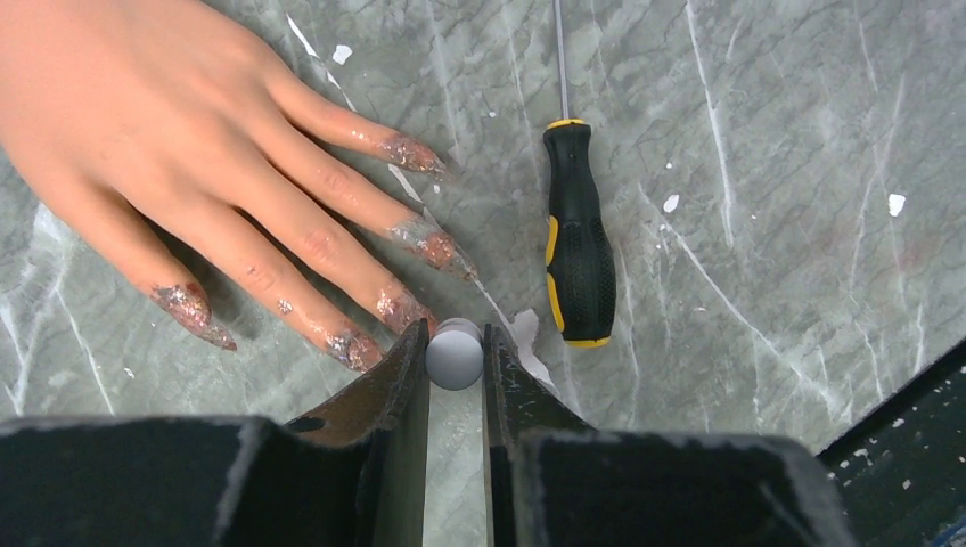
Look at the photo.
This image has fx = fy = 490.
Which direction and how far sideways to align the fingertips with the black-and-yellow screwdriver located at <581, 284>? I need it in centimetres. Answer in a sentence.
The lateral offset of the black-and-yellow screwdriver located at <581, 284> from the gripper fingertips is 4.2 cm to the right.

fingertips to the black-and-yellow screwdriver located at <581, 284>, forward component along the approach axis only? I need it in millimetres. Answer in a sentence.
Ignoring sideways offset, the black-and-yellow screwdriver located at <581, 284> is ahead of the fingertips along the approach axis by 29 mm.

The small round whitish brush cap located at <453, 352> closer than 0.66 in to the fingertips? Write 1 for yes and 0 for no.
0

